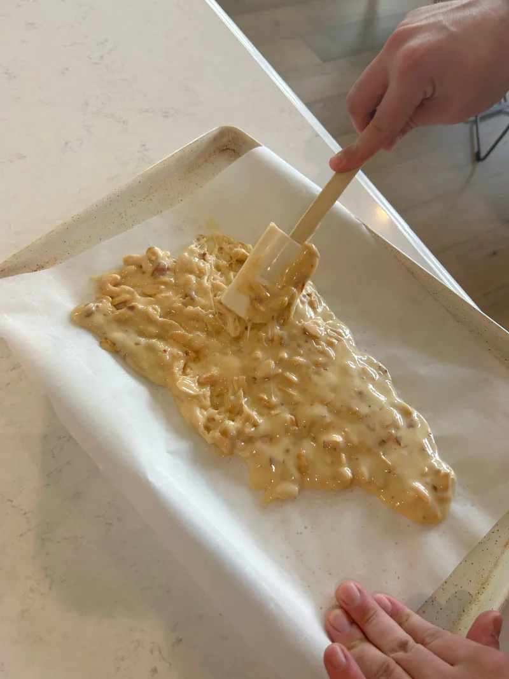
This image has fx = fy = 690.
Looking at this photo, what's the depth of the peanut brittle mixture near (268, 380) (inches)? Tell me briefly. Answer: Roughly 21.1 inches.
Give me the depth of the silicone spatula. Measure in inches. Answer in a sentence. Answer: I'd say 21.0 inches.
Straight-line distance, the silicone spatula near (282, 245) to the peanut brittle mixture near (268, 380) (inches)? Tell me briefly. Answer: Around 4.1 inches.
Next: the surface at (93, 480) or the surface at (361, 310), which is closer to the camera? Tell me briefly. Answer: Going with the surface at (93, 480).
